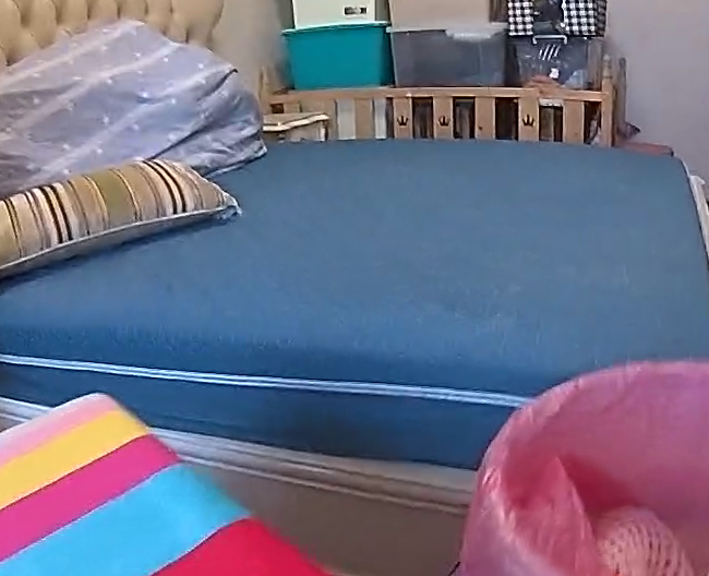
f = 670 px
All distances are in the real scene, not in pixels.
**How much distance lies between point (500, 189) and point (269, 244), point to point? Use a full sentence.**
Taking depth into account, point (500, 189) and point (269, 244) are 574 mm apart.

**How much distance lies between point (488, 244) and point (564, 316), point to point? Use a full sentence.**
Taking depth into account, point (488, 244) and point (564, 316) are 309 mm apart.

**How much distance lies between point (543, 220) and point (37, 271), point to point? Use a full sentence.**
Taking depth into account, point (543, 220) and point (37, 271) are 946 mm apart.

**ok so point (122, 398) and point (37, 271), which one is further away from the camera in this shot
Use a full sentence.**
Between point (122, 398) and point (37, 271), the greater distance from the camera belongs to point (37, 271).

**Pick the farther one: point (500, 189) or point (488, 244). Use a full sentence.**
Depth comparison of point (500, 189) and point (488, 244): the farther is point (500, 189).

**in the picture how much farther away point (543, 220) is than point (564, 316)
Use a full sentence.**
Relative to the camera, point (543, 220) is deeper than point (564, 316) by 414 mm.

